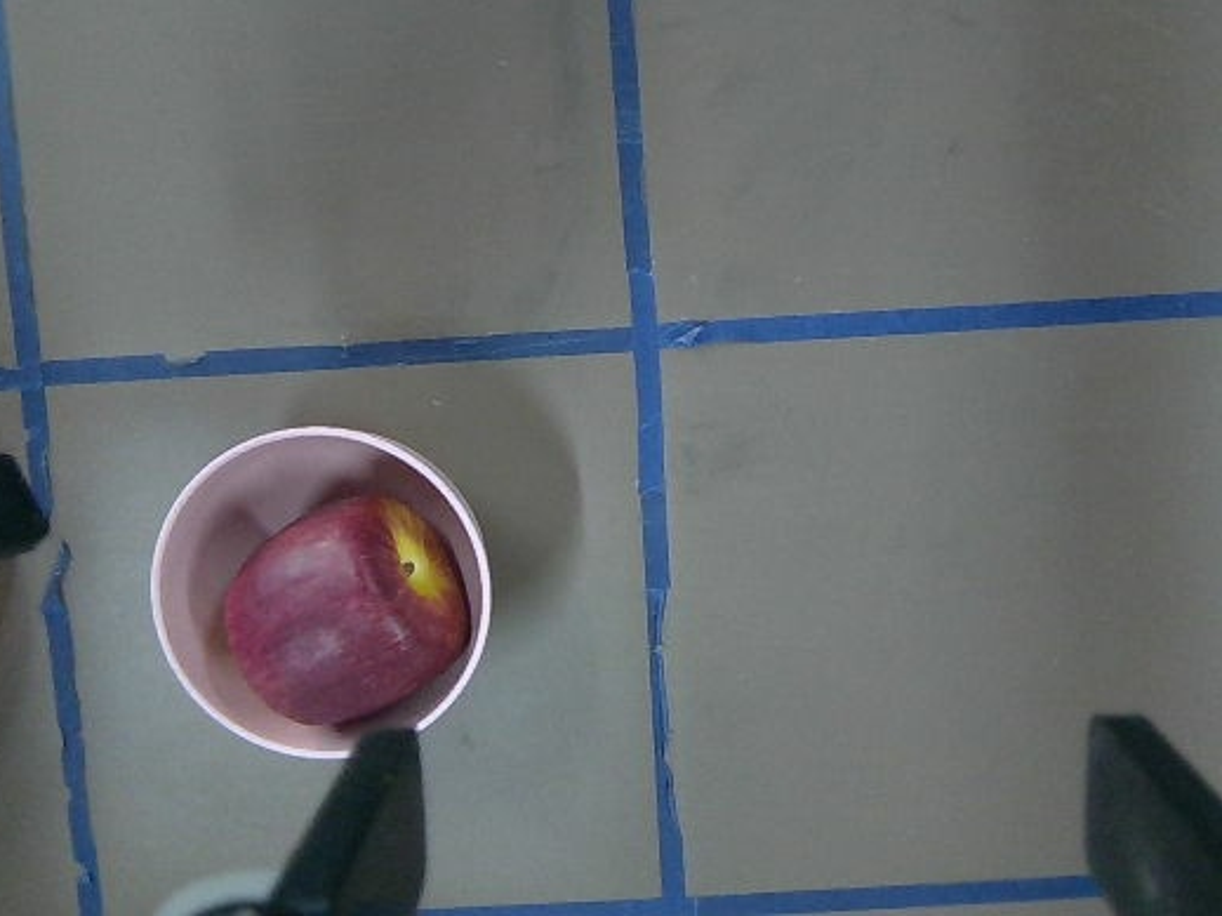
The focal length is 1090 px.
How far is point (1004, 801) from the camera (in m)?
0.444
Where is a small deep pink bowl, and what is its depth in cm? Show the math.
Pixel: (281, 474)
Edges: (151, 592), (488, 592)
Span in the image = 488 − 151 = 337 px
True span ≈ 11.7 cm
Distance from the camera = focal length × true span ÷ span in the image = 1090 × 11.7 ÷ 337 = 37.8 cm
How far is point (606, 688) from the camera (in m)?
0.441
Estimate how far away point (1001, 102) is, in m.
0.417
